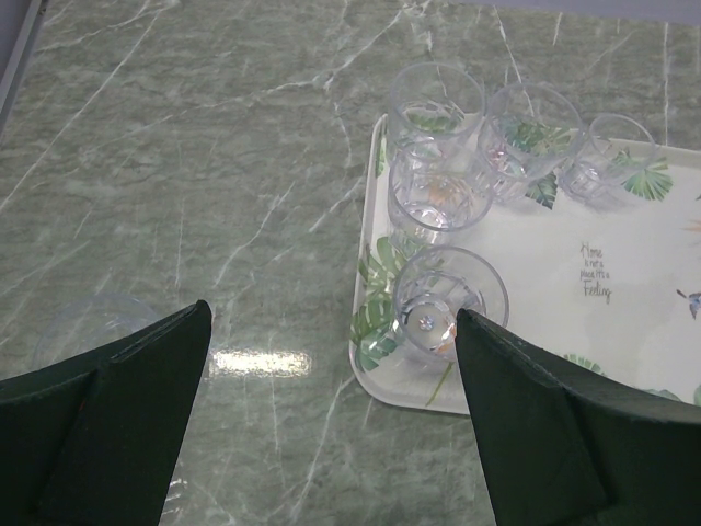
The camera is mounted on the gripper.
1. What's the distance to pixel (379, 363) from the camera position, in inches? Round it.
15 inches
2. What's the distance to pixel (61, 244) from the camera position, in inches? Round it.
15 inches
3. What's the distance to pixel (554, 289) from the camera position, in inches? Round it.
16 inches
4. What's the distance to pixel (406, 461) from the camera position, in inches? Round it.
14 inches
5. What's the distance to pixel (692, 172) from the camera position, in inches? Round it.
19 inches
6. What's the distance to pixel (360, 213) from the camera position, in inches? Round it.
17 inches
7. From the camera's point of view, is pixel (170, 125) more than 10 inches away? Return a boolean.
true
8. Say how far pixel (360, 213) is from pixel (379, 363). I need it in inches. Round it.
6 inches
